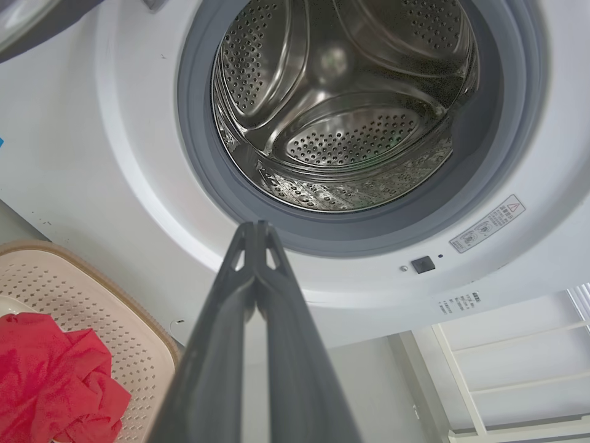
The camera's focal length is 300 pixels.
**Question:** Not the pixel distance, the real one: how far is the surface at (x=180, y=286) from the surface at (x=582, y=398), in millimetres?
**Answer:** about 2488 millimetres

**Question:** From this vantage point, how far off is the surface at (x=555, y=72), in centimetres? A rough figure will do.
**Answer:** about 26 centimetres

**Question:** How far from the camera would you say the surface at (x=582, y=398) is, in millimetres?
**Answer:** about 1863 millimetres

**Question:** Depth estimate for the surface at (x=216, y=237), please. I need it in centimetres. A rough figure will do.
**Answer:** about 42 centimetres

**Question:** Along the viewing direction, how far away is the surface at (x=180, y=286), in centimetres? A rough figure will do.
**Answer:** about 46 centimetres

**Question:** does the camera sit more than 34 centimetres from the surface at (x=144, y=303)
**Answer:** yes

